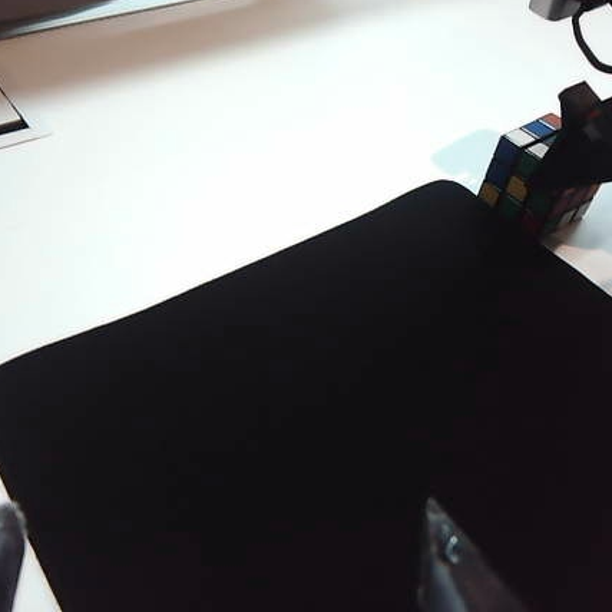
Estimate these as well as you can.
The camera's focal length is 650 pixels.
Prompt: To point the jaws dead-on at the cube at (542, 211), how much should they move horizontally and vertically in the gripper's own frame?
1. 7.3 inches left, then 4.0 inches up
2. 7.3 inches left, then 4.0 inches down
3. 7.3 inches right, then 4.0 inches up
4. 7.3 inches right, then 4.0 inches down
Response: 4. 7.3 inches right, then 4.0 inches down

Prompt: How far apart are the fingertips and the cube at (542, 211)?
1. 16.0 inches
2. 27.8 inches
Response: 1. 16.0 inches

